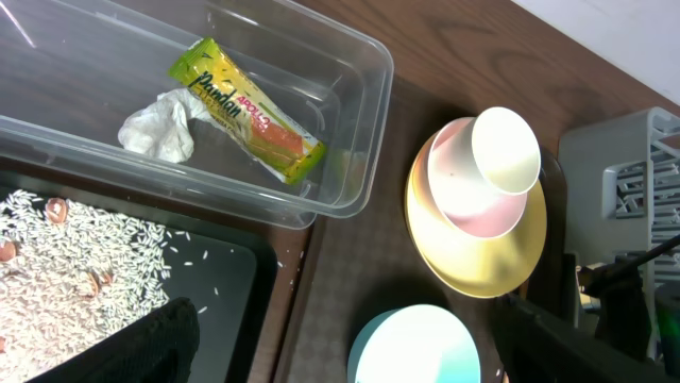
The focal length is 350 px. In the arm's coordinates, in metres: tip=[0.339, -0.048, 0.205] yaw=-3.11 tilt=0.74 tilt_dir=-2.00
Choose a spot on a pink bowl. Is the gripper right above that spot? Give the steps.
Pink bowl: pixel (485, 212)
Spot straight below the gripper: (244, 276)
Gap right in the image ≈ 0.237 m
Gap up in the image ≈ 0.067 m
Image right, in the arm's axes = (cos(yaw), sin(yaw)) = (cos(-3.11), sin(-3.11)) = (-1.000, -0.032)
Image up, in the arm's axes = (-sin(yaw), cos(yaw)) = (0.032, -1.000)
Move = gap right · image right + gap up · image up = 0.237 · (-1.000, -0.032) + 0.067 · (0.032, -1.000) = (-0.235, -0.075) m
Target = tip + move = (0.339, -0.048) + (-0.235, -0.075) = (0.104, -0.123) m
Length of the move = √((-0.235)² + (-0.075)²) = 0.247 m
Lined up (within 0.02 m)? 0.247 ≥ 0.02, so no
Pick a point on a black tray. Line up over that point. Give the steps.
Black tray: pixel (237, 270)
Spot straight below the gripper: (244, 276)
Gap right in the image ≈ -0.007 m
Gap up in the image ≈ 0.005 m
Image right, in the arm's axes = (cos(yaw), sin(yaw)) = (cos(-3.11), sin(-3.11)) = (-1.000, -0.032)
Image up, in the arm's axes = (-sin(yaw), cos(yaw)) = (0.032, -1.000)
Move = gap right · image right + gap up · image up = -0.007 · (-1.000, -0.032) + 0.005 · (0.032, -1.000) = (0.007, -0.005) m
Target = tip + move = (0.339, -0.048) + (0.007, -0.005) = (0.346, -0.053) m
Length of the move = √(0.007² + (-0.005)²) = 0.009 m
Already lined up (within 0.02 m)? 0.009 < 0.02, so yes
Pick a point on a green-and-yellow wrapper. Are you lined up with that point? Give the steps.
Green-and-yellow wrapper: pixel (270, 136)
Spot straight below the gripper: (244, 276)
Gap right in the image ≈ 0.011 m
Gap up in the image ≈ 0.119 m
Image right, in the arm's axes = (cos(yaw), sin(yaw)) = (cos(-3.11), sin(-3.11)) = (-1.000, -0.032)
Image up, in the arm's axes = (-sin(yaw), cos(yaw)) = (0.032, -1.000)
Move = gap right · image right + gap up · image up = 0.011 · (-1.000, -0.032) + 0.119 · (0.032, -1.000) = (-0.007, -0.119) m
Target = tip + move = (0.339, -0.048) + (-0.007, -0.119) = (0.332, -0.167) m
Length of the move = √((-0.007)² + (-0.119)²) = 0.119 m
Lined up (within 0.02 m)? 0.119 ≥ 0.02, so no
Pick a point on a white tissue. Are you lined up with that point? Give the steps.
White tissue: pixel (154, 134)
Spot straight below the gripper: (244, 276)
Gap right in the image ≈ -0.075 m
Gap up in the image ≈ 0.101 m
Image right, in the arm's axes = (cos(yaw), sin(yaw)) = (cos(-3.11), sin(-3.11)) = (-1.000, -0.032)
Image up, in the arm's axes = (-sin(yaw), cos(yaw)) = (0.032, -1.000)
Move = gap right · image right + gap up · image up = -0.075 · (-1.000, -0.032) + 0.101 · (0.032, -1.000) = (0.078, -0.099) m
Target = tip + move = (0.339, -0.048) + (0.078, -0.099) = (0.417, -0.147) m
Length of the move = √(0.078² + (-0.099)²) = 0.126 m
Lined up (within 0.02 m)? 0.126 ≥ 0.02, so no
